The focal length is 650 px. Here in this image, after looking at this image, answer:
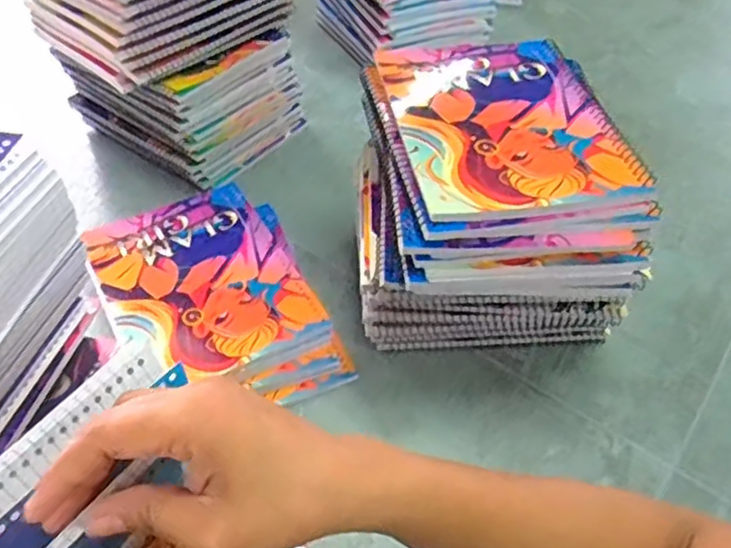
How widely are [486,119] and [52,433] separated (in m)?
0.328

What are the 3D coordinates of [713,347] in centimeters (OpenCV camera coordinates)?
(30.9, 6.5, 56.7)

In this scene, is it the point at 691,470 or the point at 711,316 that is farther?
the point at 711,316

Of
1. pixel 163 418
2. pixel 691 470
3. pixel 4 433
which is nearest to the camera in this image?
pixel 163 418

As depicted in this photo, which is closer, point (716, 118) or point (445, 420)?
point (445, 420)

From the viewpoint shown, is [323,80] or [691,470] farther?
[323,80]

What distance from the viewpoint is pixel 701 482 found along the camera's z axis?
479mm

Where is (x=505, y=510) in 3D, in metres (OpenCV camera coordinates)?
(0.066, 0.112, 0.306)

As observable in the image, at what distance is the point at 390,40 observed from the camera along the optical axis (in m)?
0.768

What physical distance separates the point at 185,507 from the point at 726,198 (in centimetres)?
71.5

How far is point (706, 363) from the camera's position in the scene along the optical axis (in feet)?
1.818

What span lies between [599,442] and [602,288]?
0.447 feet

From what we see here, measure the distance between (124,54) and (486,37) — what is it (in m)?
0.473

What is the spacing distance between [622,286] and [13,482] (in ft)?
1.198

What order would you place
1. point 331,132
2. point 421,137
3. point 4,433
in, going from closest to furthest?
point 4,433
point 421,137
point 331,132

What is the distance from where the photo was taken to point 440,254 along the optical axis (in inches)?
15.62

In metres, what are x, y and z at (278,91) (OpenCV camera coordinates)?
(-0.094, -0.196, 0.694)

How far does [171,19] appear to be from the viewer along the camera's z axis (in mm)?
567

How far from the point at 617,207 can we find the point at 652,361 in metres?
0.208

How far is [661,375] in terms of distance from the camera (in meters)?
0.540

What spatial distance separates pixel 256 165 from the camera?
700 mm

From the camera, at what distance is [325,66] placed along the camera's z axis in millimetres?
882

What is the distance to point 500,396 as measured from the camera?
20.03 inches
